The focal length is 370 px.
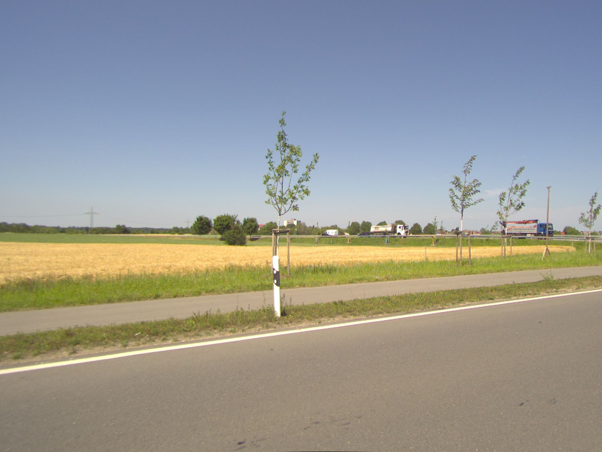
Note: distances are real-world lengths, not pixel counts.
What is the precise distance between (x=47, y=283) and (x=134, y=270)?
297cm

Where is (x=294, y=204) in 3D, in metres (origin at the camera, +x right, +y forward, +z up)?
(-0.22, 14.79, 0.81)

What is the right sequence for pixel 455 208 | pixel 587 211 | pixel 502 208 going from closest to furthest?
pixel 455 208, pixel 502 208, pixel 587 211

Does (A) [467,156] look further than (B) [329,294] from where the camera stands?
Yes

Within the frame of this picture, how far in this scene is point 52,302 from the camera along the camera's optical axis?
925cm

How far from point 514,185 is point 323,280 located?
20803mm

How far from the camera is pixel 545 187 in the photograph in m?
22.1

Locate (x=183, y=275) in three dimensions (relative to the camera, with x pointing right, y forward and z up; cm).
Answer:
(-418, 1363, -169)

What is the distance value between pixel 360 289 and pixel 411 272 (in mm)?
5250

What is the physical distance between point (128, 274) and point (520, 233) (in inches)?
2815

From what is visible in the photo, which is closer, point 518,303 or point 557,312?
point 557,312

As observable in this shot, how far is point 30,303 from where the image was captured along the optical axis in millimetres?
9143

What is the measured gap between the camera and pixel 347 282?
12056mm

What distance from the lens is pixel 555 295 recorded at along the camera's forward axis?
316 inches

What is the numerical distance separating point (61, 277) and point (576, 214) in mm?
42245

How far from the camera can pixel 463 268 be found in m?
15.9

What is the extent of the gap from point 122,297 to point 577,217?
132 feet

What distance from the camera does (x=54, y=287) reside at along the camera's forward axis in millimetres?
11035

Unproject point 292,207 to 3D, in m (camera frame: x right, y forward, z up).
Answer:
(-0.34, 14.75, 0.72)

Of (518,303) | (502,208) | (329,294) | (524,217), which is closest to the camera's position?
(518,303)

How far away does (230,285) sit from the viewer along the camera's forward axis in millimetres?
11551

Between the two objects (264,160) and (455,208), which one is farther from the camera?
(455,208)

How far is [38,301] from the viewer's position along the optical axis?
9278 millimetres
